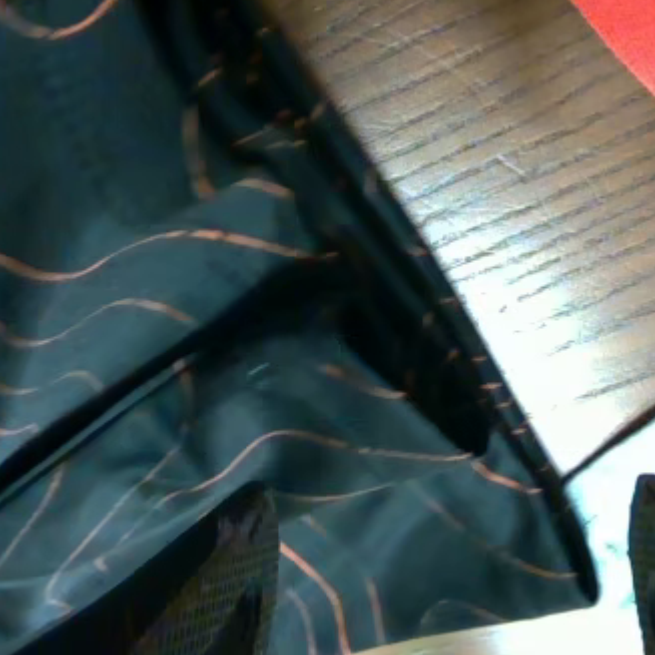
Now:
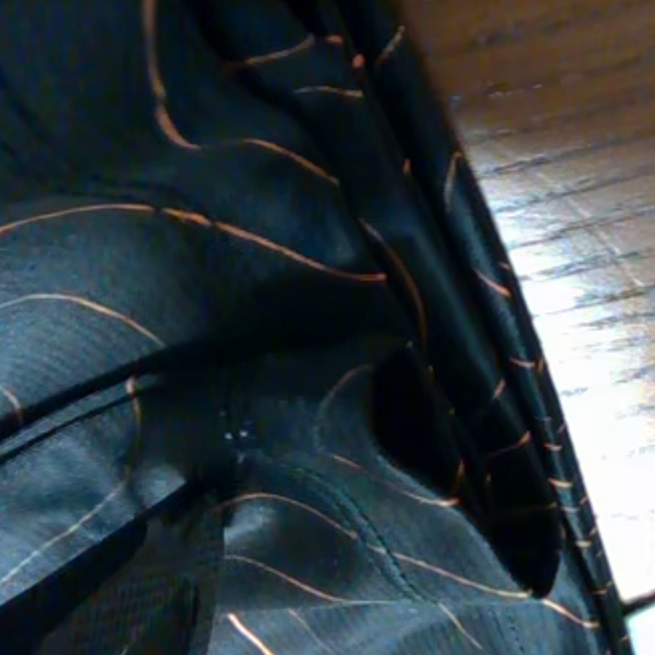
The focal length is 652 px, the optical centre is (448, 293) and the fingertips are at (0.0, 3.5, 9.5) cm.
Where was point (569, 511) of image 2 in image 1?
[502, 408]
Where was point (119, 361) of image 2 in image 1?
[168, 345]
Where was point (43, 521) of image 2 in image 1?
[127, 475]
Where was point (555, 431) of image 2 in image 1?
[477, 347]
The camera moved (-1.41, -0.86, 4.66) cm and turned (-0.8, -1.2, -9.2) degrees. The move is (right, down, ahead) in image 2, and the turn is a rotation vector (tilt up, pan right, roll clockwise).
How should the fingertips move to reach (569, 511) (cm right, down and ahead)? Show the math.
Same point in image 1: (502, 408)
Lens distortion: small
Without the rotation = (502, 408) rotated by (0.8, 1.2, 9.2) degrees = (497, 407)
Parallax in y = 407 - 511 = -104 px
Pixels from centre = 407 - 293 = 114 px
Depth = (focal length * move down - pixels from centre * move ahead) / parallax = (652 * (-0.86) - 114 * 4.66) / (-104) = (-560.72 - 531.24) / (-104) = -1091.96 / (-104) = 10.5 cm
Right of the camera = (x - centre x) * depth / focal length = (569 - 448) * 10.5 / 652 = 1.9 cm
Down from the camera = (y - centre y) * depth / focal length = (511 - 293) * 10.5 / 652 = 3.5 cm
From the fingertips = (right, down, depth) - fingertips = (1.9, 3.5, 10.5) - (0.0, 3.5, 9.5) = (1.9, 0.0, 1.0) cm
Between the fingers? maybe
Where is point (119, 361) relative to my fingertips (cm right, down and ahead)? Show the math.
Same point in image 1: (168, 345)
Lens distortion: small
Without the rotation = (168, 345) rotated by (0.8, 1.2, 9.2) degrees = (180, 292)
Parallax in y = 292 - 361 = -69 px
Pixels from centre = 292 - 293 = -1 px
Depth = (focal length * move down - pixels from centre * move ahead) / parallax = (652 * (-0.86) - (-1) * 4.66) / (-69) = (-560.72 - (-4.66)) / (-69) = -556.06 / (-69) = 8.1 cm
Right of the camera = (x - centre x) * depth / focal length = (119 - 448) * 8.1 / 652 = -4.1 cm
Down from the camera = (y - centre y) * depth / focal length = (361 - 293) * 8.1 / 652 = 0.8 cm
From the fingertips = (right, down, depth) - fingertips = (-4.1, 0.8, 8.1) - (0.0, 3.5, 9.5) = (-4.1, -2.7, -1.4) cm
Between the fingers? no
